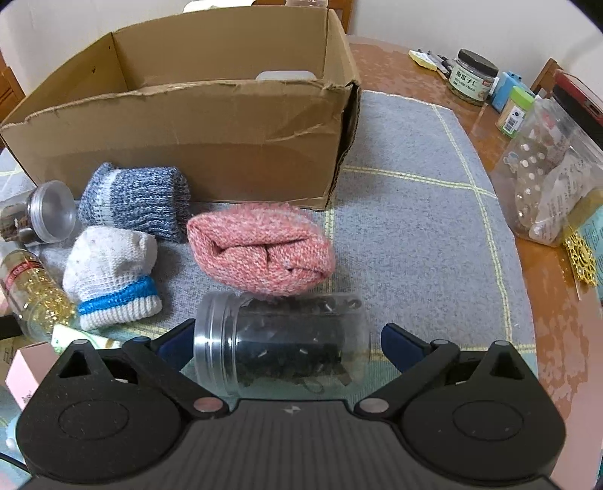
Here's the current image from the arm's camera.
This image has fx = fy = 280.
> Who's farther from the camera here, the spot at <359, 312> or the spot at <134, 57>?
spot at <134, 57>
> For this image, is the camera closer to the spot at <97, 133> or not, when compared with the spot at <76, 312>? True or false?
True
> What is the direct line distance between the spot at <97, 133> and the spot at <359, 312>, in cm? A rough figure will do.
19
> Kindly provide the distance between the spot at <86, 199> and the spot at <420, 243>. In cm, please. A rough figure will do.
24
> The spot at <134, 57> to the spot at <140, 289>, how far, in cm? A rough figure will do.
33
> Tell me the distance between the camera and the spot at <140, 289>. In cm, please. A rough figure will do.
15
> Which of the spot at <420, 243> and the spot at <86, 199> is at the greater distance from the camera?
spot at <420, 243>
